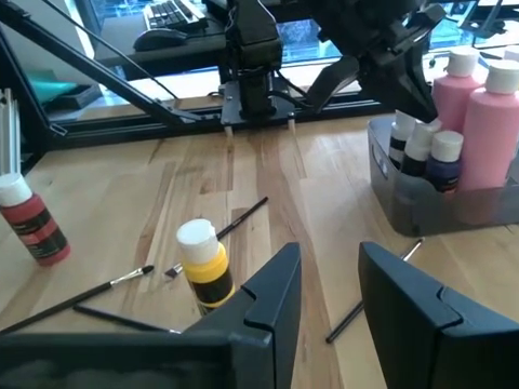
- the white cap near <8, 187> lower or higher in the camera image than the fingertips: higher
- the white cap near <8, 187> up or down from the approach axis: down
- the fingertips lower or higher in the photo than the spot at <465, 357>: higher
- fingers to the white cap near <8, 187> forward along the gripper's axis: 20.2 cm
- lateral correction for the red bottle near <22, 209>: left
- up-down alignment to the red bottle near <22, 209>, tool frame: 7.3 cm down
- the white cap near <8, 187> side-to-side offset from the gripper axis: 28.0 cm left
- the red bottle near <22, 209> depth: 32.8 cm
